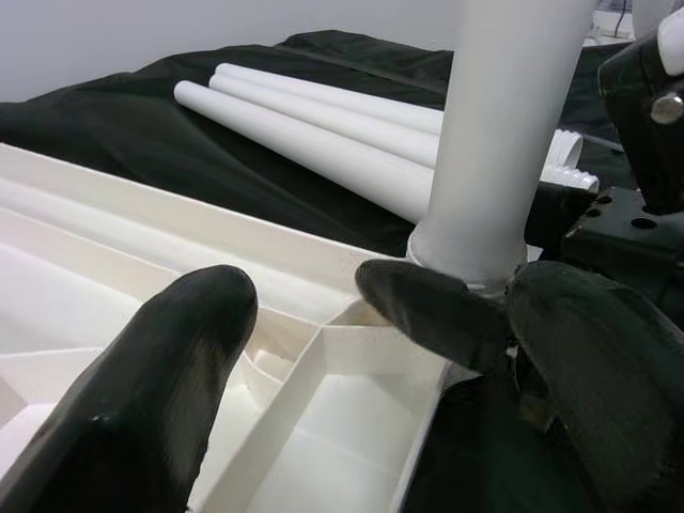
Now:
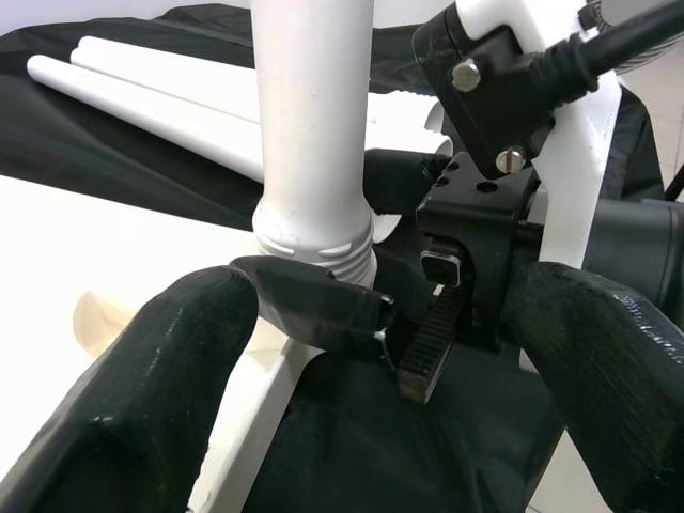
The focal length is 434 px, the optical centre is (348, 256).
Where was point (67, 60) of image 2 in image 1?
[208, 86]
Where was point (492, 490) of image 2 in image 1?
out of view
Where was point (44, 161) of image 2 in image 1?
[195, 181]
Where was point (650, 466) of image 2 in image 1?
on the gripper
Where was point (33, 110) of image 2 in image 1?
[181, 132]
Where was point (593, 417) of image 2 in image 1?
on the gripper
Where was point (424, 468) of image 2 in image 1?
out of view
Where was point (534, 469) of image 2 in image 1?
out of view
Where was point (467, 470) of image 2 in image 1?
out of view
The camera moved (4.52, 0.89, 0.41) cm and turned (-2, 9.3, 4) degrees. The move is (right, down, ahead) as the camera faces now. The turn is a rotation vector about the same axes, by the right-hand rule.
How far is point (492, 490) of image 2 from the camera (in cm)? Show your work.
Match in image 1: out of view, so can't triangulate
Depth by eye ~ 15.5 cm
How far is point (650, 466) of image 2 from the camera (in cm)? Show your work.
Match in image 1: it moves with the camera, so can't triangulate
Depth by eye ~ 5.9 cm
